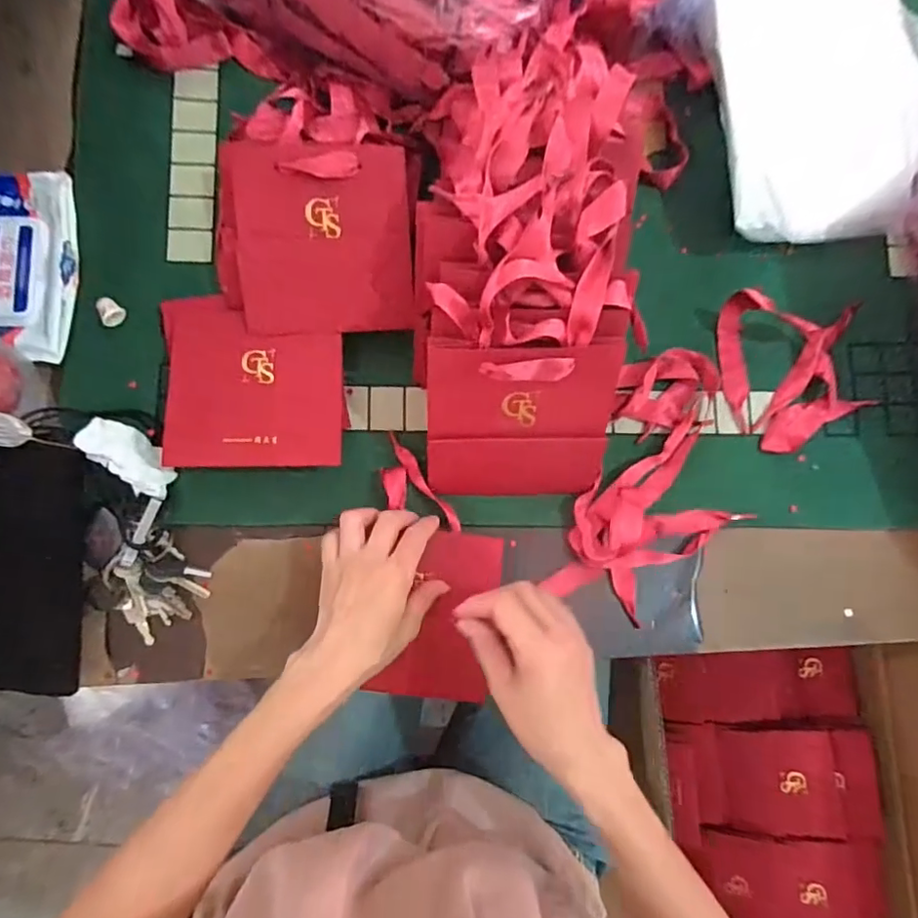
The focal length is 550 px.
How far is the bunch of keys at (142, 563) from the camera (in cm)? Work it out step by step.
Opposite edges: (102, 507), (182, 620)
Actual span ≈ 11.5 cm
Span in the image = √((182 - 102)² + (620 - 507)²) = 138 px
Depth = focal length · actual span / span in the image = 550 · 11.5 / 138 = 45.8 cm
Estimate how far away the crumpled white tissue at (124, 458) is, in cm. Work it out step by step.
Opposite edges: (80, 429), (167, 495)
Actual span ≈ 8.8 cm
Span in the image = √((167 - 80)² + (495 - 429)²) = 109 px
Depth = focal length · actual span / span in the image = 550 · 8.8 / 109 = 44.4 cm
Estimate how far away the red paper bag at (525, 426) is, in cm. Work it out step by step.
Opposite edges: (426, 409), (614, 409)
Actual span ≈ 14.4 cm
Span in the image = 614 - 426 = 188 px
Depth = focal length · actual span / span in the image = 550 · 14.4 / 188 = 42.1 cm
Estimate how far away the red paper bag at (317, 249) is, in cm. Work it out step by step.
Opposite edges: (296, 145), (296, 334)
Actual span ≈ 15.5 cm
Span in the image = 334 - 145 = 189 px
Depth = focal length · actual span / span in the image = 550 · 15.5 / 189 = 45.1 cm
